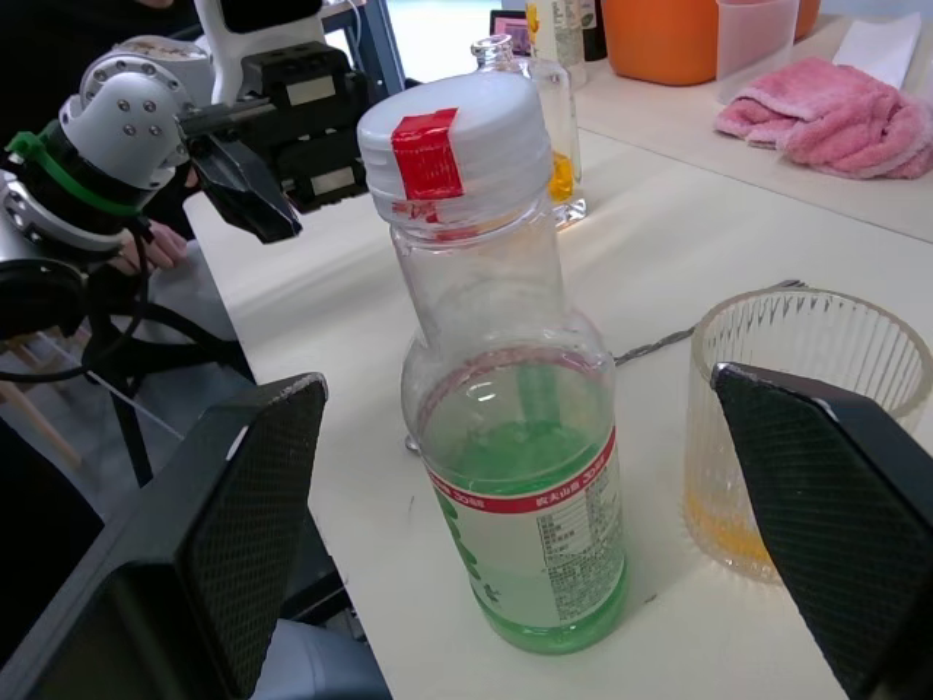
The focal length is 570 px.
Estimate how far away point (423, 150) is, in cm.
10.6
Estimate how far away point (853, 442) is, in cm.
6.9
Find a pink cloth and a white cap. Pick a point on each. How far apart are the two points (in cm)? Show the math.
Pink cloth: pixel (840, 123), depth ≈ 42.7 cm
White cap: pixel (497, 145), depth ≈ 10.7 cm
Offset in the image plane ≈ 30.6 cm
Depth offset = 42.7 - 10.7 = 32.0 cm
Distance = √(offset in the image plane² + depth offset²) = √(30.6² + 32.0²) = 44.3 cm
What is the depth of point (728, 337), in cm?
21.0
